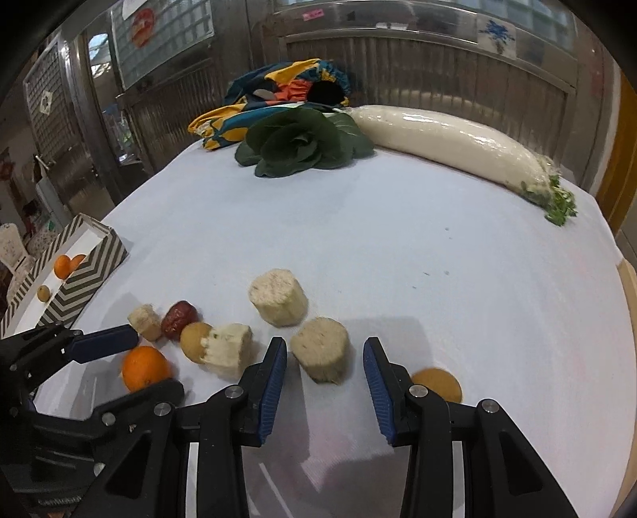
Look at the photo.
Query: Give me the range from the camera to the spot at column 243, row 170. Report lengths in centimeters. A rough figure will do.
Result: About 29 centimeters from the camera.
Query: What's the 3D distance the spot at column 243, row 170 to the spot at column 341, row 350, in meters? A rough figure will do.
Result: It comes to 0.28 meters.
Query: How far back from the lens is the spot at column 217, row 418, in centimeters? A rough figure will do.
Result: Depth: 6 centimeters.
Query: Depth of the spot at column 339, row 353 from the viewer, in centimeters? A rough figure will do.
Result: Looks like 11 centimeters.
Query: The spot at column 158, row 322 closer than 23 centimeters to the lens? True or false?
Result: True.
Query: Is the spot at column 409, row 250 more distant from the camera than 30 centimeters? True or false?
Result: False.
